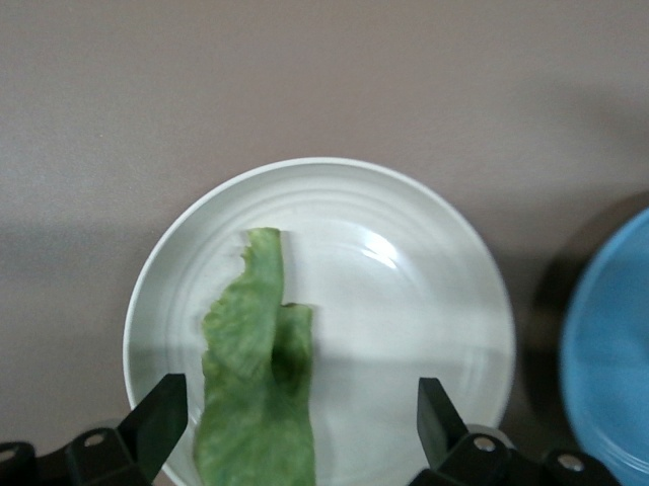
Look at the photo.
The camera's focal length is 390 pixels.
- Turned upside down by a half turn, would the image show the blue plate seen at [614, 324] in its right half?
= no
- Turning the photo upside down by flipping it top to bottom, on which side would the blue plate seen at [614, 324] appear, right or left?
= right
